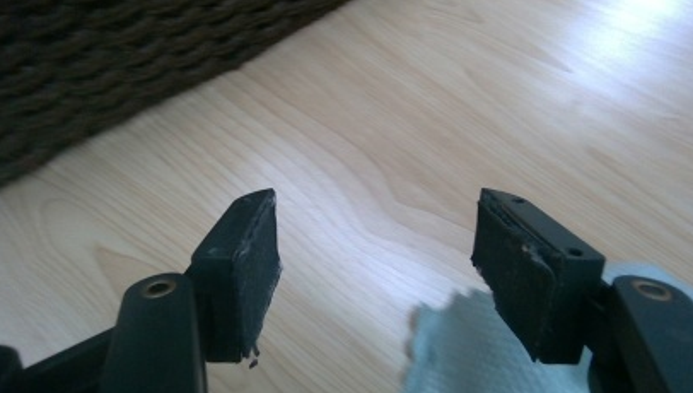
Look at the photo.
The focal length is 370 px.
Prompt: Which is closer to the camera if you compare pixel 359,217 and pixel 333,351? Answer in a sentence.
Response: From the camera's viewpoint, the closer of pixel 359,217 and pixel 333,351 is pixel 333,351.

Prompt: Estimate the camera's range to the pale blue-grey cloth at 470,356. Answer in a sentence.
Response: Relative to the camera, the pale blue-grey cloth at 470,356 sits at a depth of 17.1 cm.

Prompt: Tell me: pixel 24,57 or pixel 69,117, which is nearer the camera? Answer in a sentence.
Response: Between pixel 69,117 and pixel 24,57, the nearer to the camera turns out to be pixel 24,57.

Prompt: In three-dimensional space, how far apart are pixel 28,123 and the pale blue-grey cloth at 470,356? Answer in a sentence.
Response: A straight line from pixel 28,123 to the pale blue-grey cloth at 470,356 would be 24.4 cm long.

